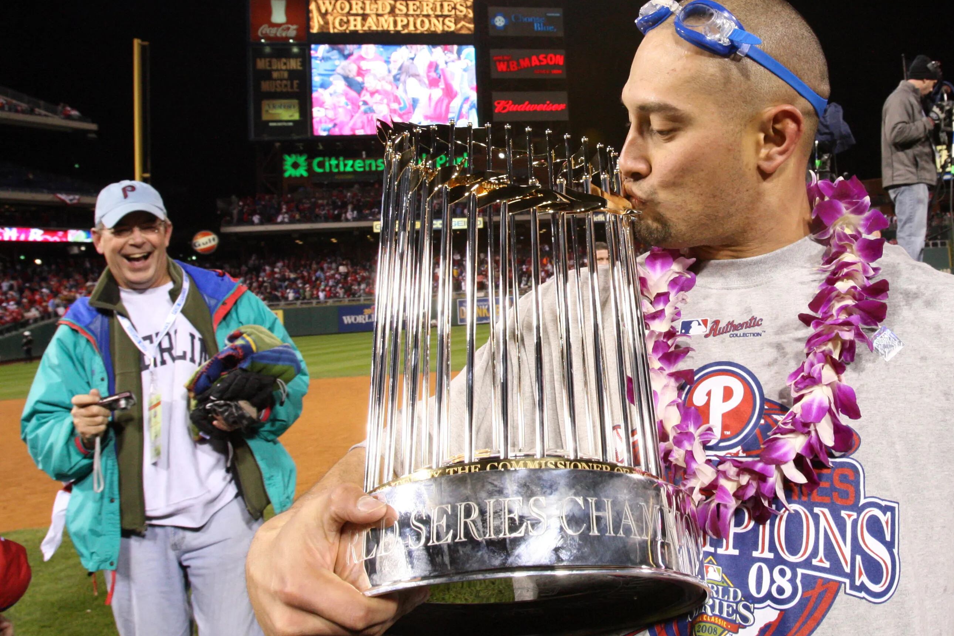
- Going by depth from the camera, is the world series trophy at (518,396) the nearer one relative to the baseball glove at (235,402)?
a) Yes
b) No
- a) Yes
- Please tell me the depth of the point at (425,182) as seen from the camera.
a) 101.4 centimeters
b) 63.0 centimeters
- a) 101.4 centimeters
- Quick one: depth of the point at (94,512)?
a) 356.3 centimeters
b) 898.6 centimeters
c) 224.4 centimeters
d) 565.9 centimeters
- c) 224.4 centimeters
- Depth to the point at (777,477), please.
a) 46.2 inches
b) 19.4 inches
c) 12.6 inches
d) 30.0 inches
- a) 46.2 inches
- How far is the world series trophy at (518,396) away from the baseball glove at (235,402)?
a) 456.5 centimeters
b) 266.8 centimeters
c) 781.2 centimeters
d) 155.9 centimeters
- d) 155.9 centimeters
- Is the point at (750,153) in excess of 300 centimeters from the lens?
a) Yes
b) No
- b) No
